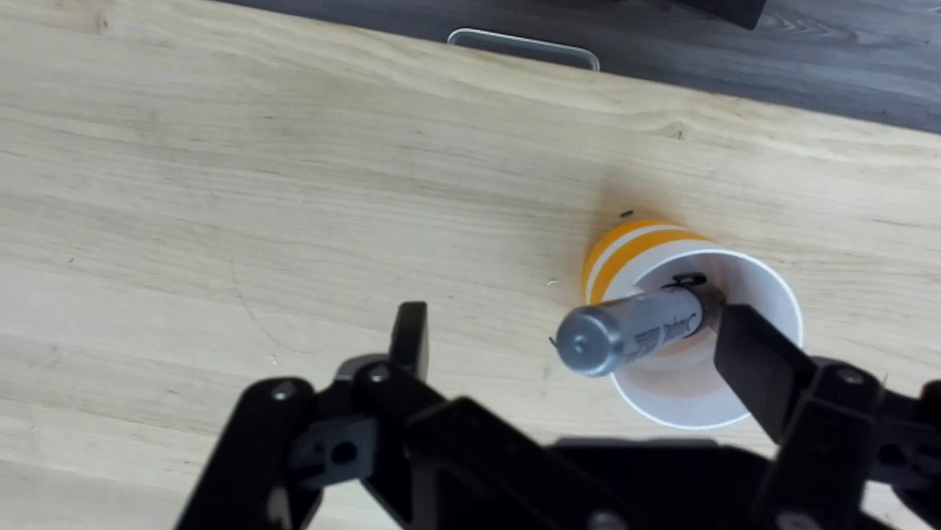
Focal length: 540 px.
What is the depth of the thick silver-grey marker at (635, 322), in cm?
16.5
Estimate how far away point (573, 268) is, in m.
0.28
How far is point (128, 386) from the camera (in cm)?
31.0
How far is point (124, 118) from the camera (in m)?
0.27
